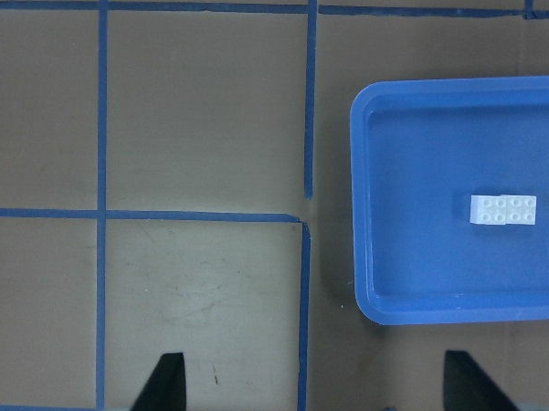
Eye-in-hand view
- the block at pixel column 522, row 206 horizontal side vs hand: right
